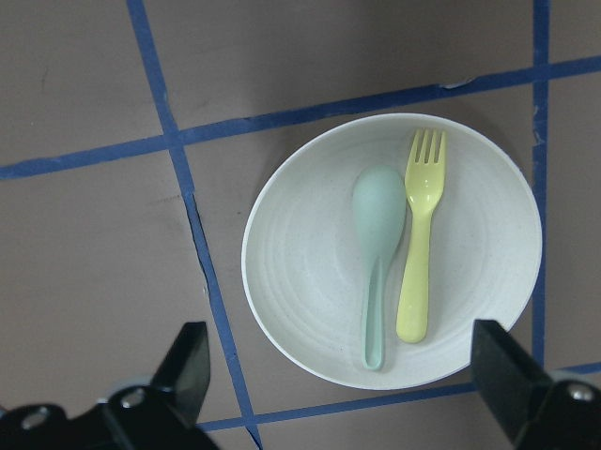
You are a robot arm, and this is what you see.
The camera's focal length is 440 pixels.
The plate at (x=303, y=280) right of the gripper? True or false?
False

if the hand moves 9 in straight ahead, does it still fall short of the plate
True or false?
False

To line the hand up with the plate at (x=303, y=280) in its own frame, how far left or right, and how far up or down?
0.7 in left and 1.4 in down

